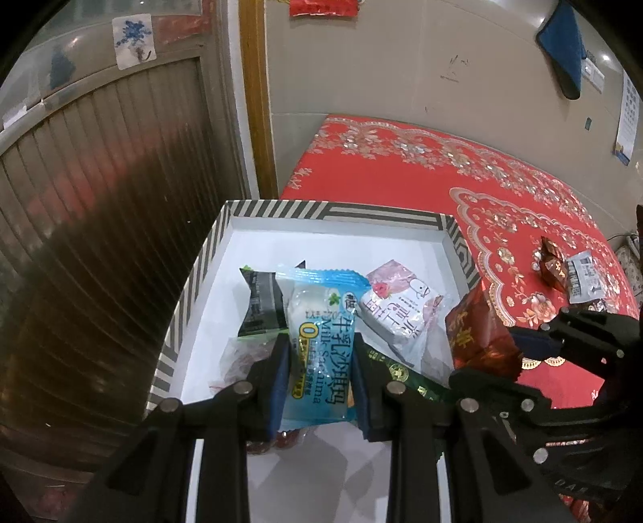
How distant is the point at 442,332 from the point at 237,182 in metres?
0.583

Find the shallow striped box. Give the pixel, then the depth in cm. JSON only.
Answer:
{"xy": [334, 211], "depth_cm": 22.0}

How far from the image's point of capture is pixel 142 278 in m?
0.297

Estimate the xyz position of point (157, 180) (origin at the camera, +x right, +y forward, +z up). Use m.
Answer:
(-0.243, 0.295, 0.146)

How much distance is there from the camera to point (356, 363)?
95 mm

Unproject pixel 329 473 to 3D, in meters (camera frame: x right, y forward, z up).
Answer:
(0.007, 0.115, -0.120)

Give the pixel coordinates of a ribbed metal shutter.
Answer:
(101, 225)

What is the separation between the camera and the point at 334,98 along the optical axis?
1.671 feet

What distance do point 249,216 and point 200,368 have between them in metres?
0.145

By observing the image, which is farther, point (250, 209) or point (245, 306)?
point (250, 209)

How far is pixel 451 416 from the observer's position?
6.4cm

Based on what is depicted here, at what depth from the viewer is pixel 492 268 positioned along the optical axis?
0.729ft

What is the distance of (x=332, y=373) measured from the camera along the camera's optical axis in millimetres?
101

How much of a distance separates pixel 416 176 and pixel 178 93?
0.408m

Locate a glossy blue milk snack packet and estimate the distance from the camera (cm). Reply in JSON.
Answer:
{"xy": [322, 342], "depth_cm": 10.4}

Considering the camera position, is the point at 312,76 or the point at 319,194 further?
the point at 312,76

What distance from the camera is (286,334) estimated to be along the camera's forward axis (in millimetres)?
111

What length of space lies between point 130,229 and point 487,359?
1.284ft

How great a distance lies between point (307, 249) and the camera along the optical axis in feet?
0.734

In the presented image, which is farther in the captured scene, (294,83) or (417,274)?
(294,83)
